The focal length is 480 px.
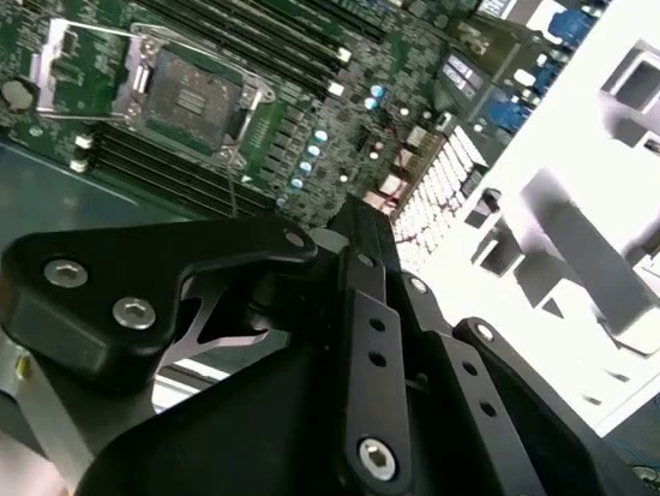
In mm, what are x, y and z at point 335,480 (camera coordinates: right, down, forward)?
(1, 30, 61)

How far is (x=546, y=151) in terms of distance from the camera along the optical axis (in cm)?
19.4

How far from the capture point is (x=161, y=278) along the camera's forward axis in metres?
0.084

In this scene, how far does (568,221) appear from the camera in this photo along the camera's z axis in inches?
14.76

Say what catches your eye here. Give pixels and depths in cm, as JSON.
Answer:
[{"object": "socket", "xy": [190, 94], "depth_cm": 33.3}, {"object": "brightly washed-out fixture", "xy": [569, 237], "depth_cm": 36.6}]

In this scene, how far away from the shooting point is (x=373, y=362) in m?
0.088

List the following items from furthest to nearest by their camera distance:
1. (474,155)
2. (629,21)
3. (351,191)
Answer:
(351,191) > (474,155) > (629,21)

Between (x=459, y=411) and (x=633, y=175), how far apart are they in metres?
0.366

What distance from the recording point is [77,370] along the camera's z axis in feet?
0.231

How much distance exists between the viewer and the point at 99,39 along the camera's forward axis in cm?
31.9

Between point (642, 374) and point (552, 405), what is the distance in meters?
0.481

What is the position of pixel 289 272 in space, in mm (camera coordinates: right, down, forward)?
(-9, 6, 111)

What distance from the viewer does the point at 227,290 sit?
0.349 ft

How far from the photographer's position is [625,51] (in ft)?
0.576

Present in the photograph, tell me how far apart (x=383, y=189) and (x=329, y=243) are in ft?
0.687

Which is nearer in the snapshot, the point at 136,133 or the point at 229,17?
the point at 229,17

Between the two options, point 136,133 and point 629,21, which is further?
point 136,133

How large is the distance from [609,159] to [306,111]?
0.764 feet
